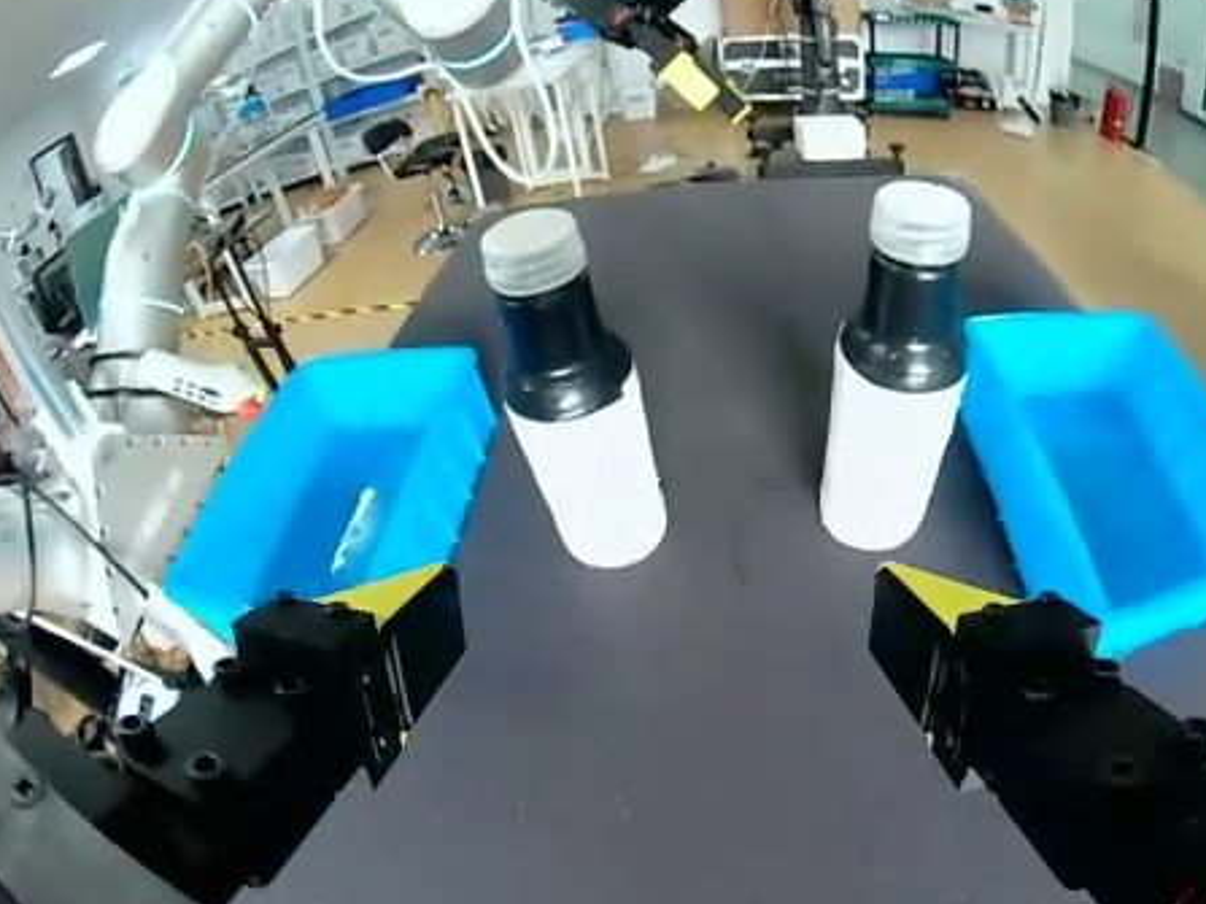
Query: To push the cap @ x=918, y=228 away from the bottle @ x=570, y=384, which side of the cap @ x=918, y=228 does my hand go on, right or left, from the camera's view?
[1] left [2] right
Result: 1
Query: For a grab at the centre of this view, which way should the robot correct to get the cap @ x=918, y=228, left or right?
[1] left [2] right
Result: 2
